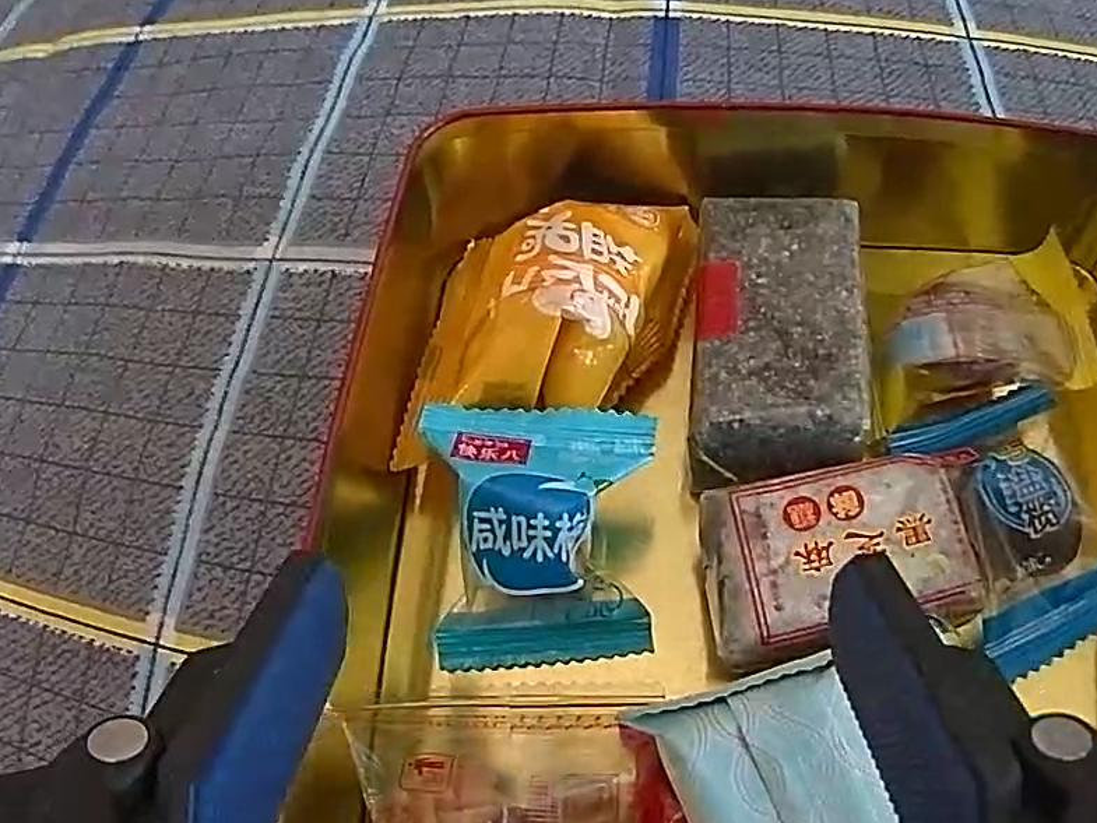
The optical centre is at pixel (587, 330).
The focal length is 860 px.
With the camera at the origin and axes x right, y down, z forward, what are the coordinates of the blue candy in mm?
(-9, 35, 149)
